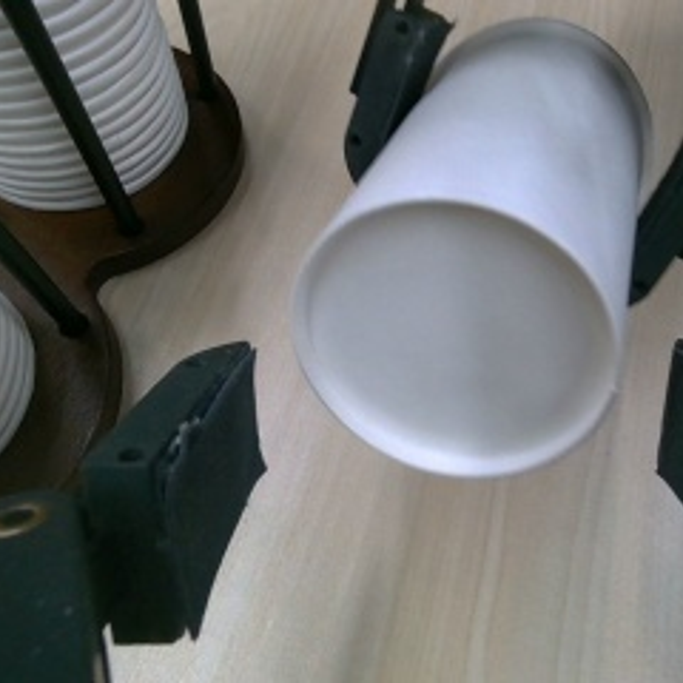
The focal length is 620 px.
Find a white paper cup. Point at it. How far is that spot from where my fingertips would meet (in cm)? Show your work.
Where the fingertips would meet: at (451, 382), depth ≈ 11.4 cm
White paper cup: at (462, 291), depth ≈ 9.4 cm
Ahead = object depth − fingertip depth = 9.4 − 11.4 = -2.0 cm
Right of the fingertips ≈ 0.0 cm
Down from the fingertips ≈ -1.5 cm
Distance = √(ahead² + right² + down²) = √((-2.0)² + 0.0² + (-1.5)²) = 2.5 cm
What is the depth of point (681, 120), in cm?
25.5
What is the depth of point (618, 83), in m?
0.132
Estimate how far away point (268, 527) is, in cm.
17.2
